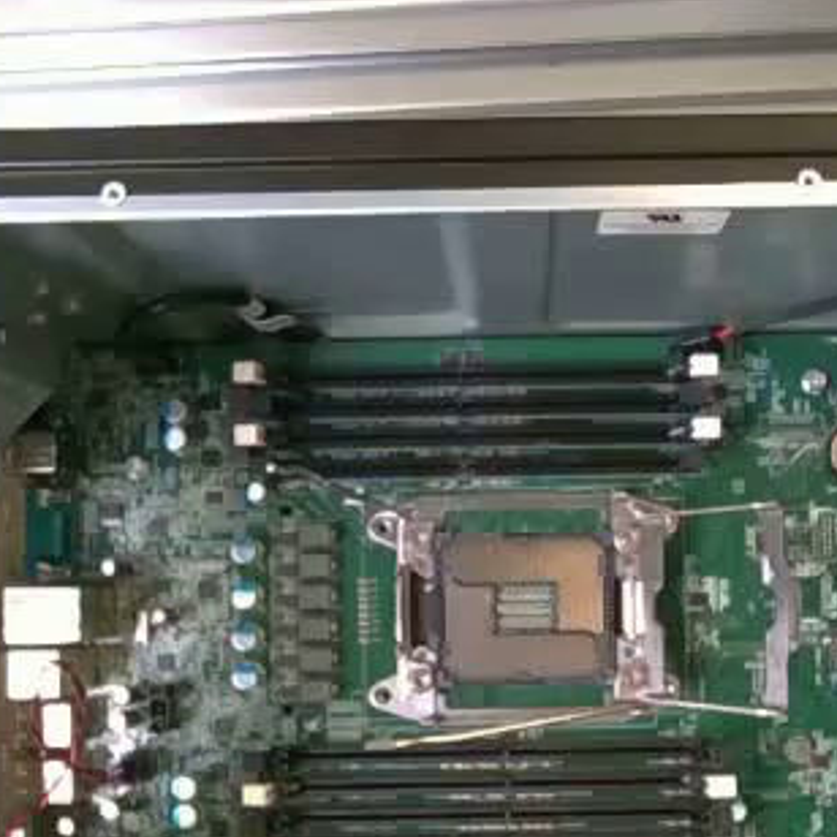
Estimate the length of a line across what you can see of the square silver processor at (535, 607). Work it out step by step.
Real size ≈ 8.4 cm
Edges: (398, 607), (650, 607)
Apparent size = 650 − 398 = 252 px
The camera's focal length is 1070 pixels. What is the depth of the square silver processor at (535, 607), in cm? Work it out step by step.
Distance = focal length × real size ÷ apparent size = 1070 × 8.4 ÷ 252 = 35.7 cm
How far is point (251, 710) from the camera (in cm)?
35.8
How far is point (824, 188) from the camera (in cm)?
21.1
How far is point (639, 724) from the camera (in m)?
0.357
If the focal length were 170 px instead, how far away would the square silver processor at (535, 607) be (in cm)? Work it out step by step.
Distance = focal length × real size ÷ apparent size = 170 × 8.4 ÷ 252 = 5.7 cm
